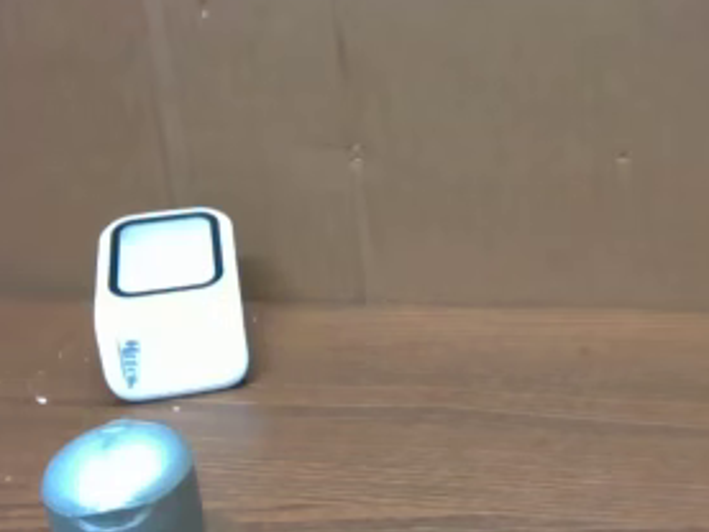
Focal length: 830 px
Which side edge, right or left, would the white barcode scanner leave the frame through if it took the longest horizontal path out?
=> right
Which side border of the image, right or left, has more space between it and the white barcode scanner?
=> right
